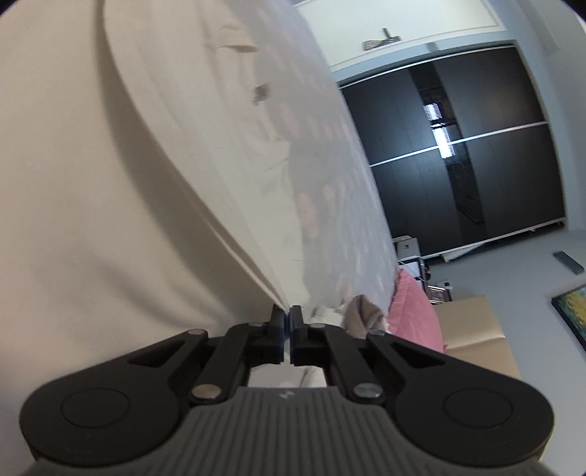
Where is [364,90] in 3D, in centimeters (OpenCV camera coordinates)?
(61.6, -121.1, 182.6)

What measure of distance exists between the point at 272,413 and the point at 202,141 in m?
0.223

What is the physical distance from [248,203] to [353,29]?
221.4 centimetres

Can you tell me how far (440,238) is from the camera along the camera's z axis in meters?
1.962

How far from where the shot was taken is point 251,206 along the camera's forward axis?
27.3 centimetres

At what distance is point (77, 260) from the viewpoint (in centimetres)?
11.1

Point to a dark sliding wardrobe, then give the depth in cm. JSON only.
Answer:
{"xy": [458, 164], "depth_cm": 177.2}

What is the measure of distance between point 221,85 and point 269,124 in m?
0.109

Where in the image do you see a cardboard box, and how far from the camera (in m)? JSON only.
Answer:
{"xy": [480, 330], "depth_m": 1.073}

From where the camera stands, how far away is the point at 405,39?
1502 mm

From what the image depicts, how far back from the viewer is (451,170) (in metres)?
1.806

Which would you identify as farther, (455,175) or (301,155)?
(455,175)

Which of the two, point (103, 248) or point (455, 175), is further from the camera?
point (455, 175)

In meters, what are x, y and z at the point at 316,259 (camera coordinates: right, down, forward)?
(0.045, 0.021, 0.401)

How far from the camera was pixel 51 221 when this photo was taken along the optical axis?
0.100 metres

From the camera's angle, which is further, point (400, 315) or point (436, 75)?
point (436, 75)

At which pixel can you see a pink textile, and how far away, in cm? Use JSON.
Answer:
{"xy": [414, 311], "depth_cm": 86.1}

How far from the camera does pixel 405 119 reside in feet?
5.887

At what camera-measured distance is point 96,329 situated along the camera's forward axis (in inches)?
4.41

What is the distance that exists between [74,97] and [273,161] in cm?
25.3
